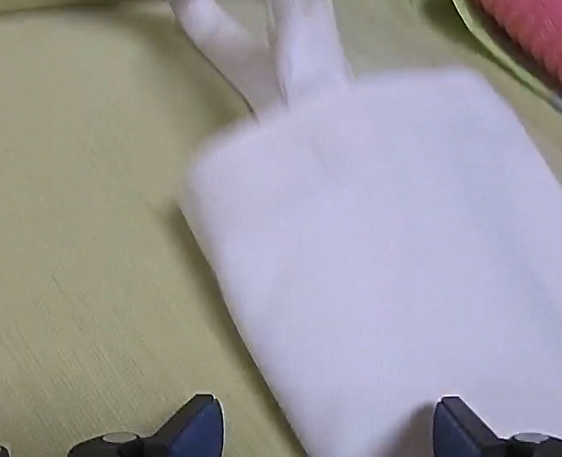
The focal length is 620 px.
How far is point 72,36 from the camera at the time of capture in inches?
13.03

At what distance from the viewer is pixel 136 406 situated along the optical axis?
0.564 feet

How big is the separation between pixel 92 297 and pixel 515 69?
434 millimetres

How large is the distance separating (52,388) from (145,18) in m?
0.27

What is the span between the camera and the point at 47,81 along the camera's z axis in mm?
290

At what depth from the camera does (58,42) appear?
32.3cm

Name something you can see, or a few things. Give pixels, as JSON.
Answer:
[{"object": "white shopping bag", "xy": [398, 239]}]

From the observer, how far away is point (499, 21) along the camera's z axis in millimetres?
506

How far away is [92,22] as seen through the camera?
0.35 meters

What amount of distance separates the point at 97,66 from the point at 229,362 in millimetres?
193

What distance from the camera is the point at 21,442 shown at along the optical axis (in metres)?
0.15

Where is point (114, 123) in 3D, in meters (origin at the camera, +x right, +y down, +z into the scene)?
(-0.077, -0.049, 0.277)

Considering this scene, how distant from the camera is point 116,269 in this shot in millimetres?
211

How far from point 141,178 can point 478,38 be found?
1.255 ft

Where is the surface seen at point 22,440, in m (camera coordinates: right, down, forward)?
(-0.072, 0.057, 0.152)
